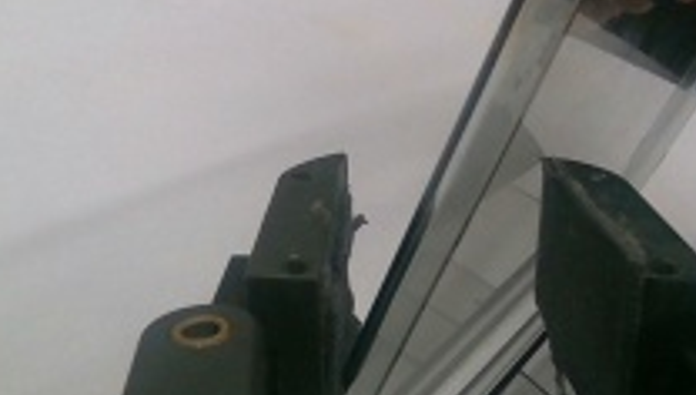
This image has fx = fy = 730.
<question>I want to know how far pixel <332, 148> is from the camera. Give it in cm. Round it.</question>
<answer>About 31 centimeters</answer>
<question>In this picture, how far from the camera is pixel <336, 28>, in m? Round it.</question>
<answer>About 0.40 meters</answer>
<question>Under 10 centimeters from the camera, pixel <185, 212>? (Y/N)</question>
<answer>N</answer>
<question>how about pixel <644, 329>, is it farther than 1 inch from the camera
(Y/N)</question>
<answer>Y</answer>
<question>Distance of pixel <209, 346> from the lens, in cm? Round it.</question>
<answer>About 7 centimeters</answer>
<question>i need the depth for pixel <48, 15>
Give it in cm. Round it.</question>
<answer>About 31 centimeters</answer>
